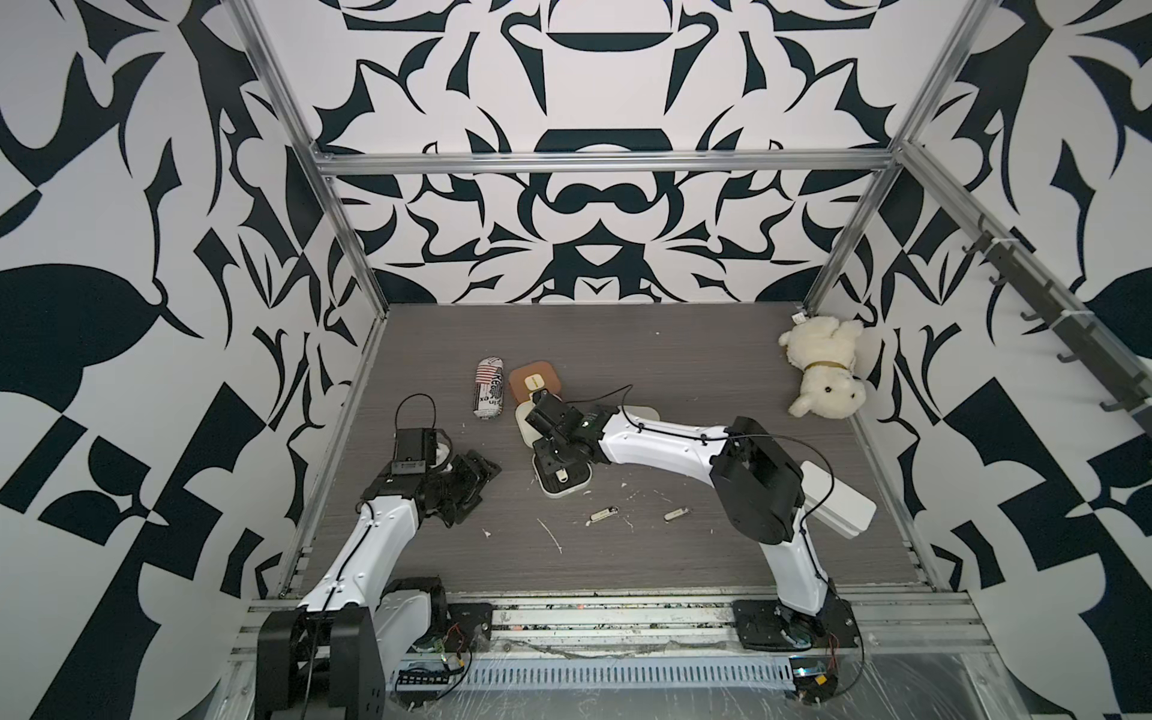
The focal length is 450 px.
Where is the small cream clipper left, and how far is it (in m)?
(599, 515), 0.877 m
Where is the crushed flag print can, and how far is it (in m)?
(489, 381), 1.030 m
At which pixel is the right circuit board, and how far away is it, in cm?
(815, 684), 71.4 cm
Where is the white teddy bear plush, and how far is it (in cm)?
(818, 346), 104.1 cm
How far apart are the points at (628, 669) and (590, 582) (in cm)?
13.9
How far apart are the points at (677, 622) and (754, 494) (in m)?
0.397
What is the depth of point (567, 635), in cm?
75.1
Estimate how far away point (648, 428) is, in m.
0.613
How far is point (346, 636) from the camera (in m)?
0.404
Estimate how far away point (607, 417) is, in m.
0.668
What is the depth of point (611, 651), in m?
0.738
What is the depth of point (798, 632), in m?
0.661
